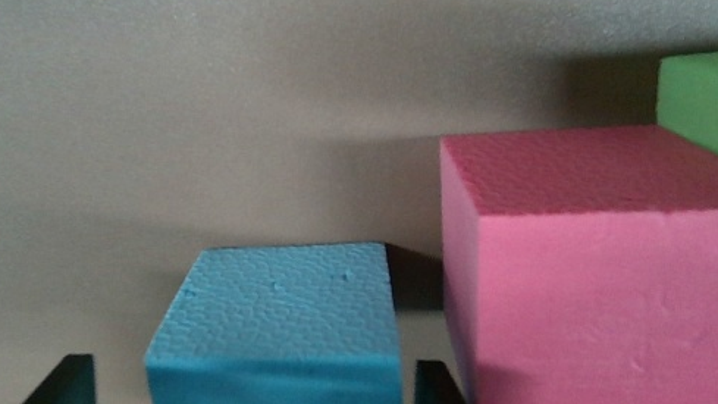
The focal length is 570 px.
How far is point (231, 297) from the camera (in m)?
0.156
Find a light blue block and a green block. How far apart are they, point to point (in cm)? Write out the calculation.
Light blue block: pixel (275, 353), depth ≈ 13.1 cm
Green block: pixel (705, 88), depth ≈ 14.0 cm
Offset in the image plane ≈ 12.3 cm
Depth offset = 14.0 - 13.1 = 0.9 cm
Total distance = sqrt(offset in the image plane^2 + depth offset^2) = sqrt(12.3^2 + 0.9^2) = 12.3 cm
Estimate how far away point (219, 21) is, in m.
0.164
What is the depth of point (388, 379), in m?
0.128
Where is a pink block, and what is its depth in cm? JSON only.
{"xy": [601, 246], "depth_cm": 11.3}
